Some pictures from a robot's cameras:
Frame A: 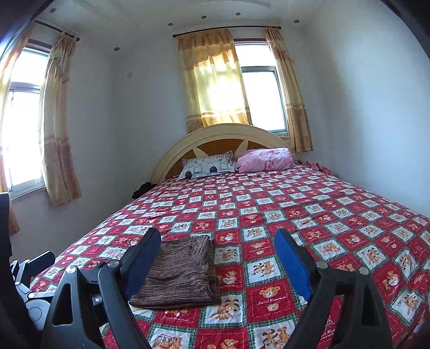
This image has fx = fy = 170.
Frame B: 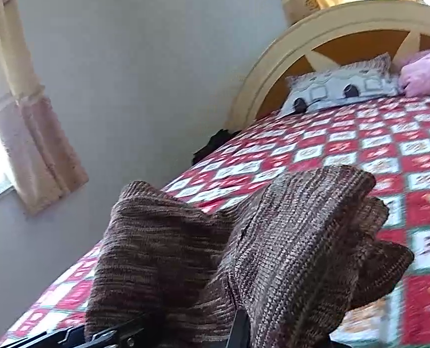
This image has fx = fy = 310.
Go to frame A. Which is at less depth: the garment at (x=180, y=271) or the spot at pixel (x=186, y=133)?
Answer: the garment at (x=180, y=271)
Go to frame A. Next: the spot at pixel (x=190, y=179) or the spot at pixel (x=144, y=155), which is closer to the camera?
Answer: the spot at pixel (x=190, y=179)
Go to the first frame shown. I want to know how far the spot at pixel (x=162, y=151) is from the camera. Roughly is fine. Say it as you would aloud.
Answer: two hundred three centimetres
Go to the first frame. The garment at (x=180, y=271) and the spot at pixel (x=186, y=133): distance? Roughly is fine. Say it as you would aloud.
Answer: one hundred eighty-six centimetres
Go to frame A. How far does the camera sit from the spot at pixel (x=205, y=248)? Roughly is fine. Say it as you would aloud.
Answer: forty-two centimetres
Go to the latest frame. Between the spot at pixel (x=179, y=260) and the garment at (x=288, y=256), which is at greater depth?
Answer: the spot at pixel (x=179, y=260)
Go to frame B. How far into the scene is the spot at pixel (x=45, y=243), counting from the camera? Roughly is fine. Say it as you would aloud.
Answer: one hundred thirty-four centimetres
